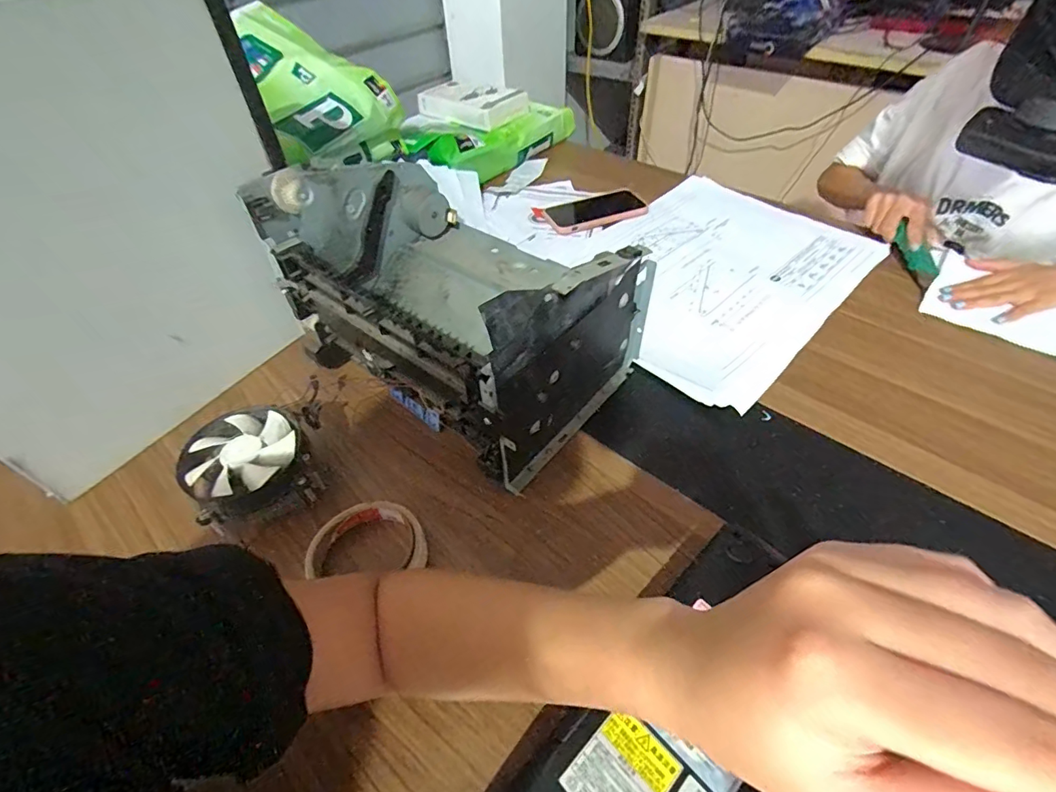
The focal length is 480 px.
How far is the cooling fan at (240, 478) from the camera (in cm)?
41.7
